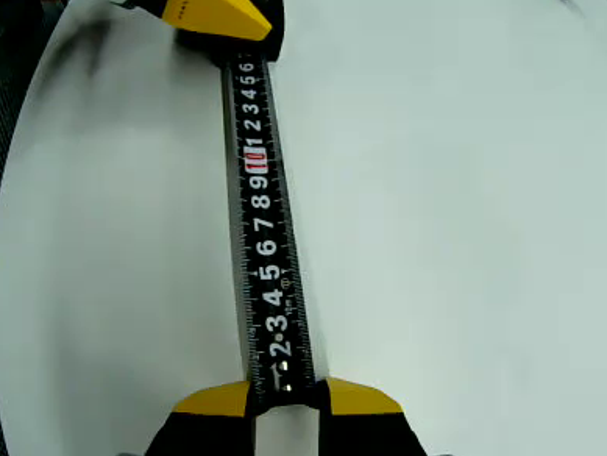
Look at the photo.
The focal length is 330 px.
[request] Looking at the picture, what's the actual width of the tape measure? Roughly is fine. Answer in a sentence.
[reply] It's about 22 mm across.
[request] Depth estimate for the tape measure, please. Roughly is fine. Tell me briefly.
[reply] Around 119 mm.
